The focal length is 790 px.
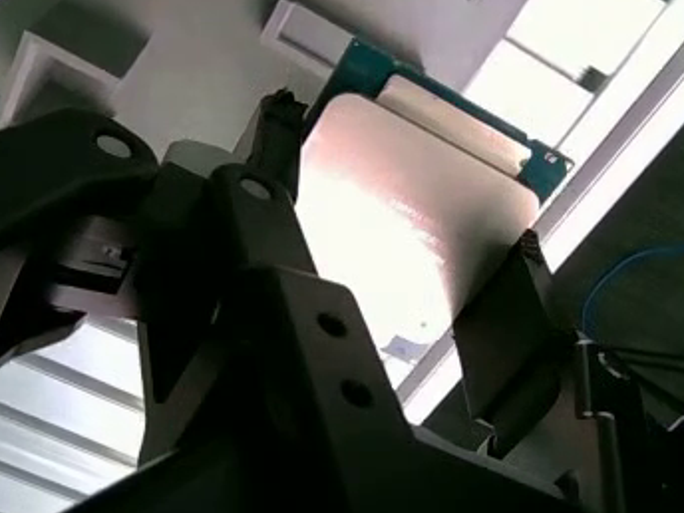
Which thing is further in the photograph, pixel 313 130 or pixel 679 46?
pixel 679 46

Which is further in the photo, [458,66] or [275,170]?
[458,66]

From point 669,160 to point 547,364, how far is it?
1.151 meters

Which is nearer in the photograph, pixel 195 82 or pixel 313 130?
pixel 313 130

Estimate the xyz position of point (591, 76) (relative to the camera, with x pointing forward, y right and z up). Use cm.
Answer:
(28.8, 9.1, 6.6)

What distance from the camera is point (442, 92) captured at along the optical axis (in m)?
0.152

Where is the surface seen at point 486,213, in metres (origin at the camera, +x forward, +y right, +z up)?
(0.150, 0.027, 0.008)

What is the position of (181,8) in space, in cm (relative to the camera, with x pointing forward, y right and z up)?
(26.9, -5.5, 8.5)

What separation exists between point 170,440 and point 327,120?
67 mm

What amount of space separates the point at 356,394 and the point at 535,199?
0.263 feet

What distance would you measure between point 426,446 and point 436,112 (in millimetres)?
84

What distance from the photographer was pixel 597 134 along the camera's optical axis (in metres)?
0.300

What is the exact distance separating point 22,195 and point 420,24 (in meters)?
0.203

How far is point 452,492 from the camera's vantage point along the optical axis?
0.079m

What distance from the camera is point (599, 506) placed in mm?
89

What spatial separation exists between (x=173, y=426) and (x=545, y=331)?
0.064 metres

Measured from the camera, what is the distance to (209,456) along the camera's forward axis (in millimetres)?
77

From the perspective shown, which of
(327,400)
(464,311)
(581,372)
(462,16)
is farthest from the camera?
(462,16)

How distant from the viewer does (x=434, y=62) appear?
0.278 metres

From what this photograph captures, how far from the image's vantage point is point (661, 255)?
1.269m

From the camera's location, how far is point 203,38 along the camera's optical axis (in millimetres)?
275

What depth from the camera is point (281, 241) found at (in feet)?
0.350

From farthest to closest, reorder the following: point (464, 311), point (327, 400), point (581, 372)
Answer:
1. point (464, 311)
2. point (581, 372)
3. point (327, 400)
